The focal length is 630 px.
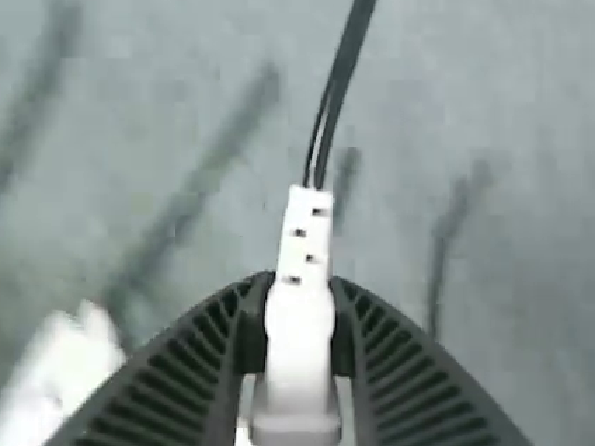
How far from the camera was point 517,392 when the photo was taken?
276 millimetres

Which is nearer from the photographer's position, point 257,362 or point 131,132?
point 257,362

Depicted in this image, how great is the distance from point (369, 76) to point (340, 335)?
229 mm

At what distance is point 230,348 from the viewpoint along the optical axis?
4.24 inches

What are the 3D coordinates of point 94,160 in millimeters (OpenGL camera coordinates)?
(-94, 29, -301)

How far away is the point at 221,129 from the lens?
1.015 feet

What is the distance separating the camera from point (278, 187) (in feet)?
0.989

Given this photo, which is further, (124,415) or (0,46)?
(0,46)

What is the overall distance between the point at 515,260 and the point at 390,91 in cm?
10.5

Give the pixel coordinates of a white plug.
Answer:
(302, 243)

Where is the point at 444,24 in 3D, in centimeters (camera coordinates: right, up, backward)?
(8.0, 10.8, -33.6)

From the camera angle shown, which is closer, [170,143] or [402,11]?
[170,143]

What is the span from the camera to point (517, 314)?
0.287 m

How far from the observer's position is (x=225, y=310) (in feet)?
0.381

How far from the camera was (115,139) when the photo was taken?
30.5 cm

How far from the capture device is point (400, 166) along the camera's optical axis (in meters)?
0.308

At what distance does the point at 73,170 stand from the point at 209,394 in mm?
225

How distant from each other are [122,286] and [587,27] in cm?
28.0
